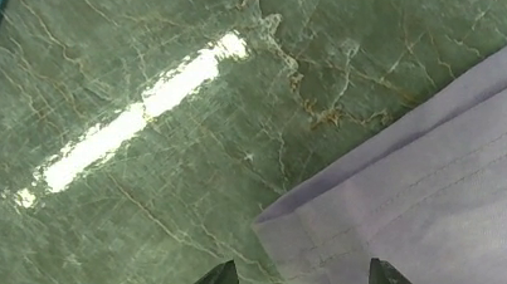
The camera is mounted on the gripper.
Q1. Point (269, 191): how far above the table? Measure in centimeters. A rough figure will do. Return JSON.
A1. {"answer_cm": 0}

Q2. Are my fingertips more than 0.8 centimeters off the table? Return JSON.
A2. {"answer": true}

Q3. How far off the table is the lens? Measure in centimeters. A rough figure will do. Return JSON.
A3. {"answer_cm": 16}

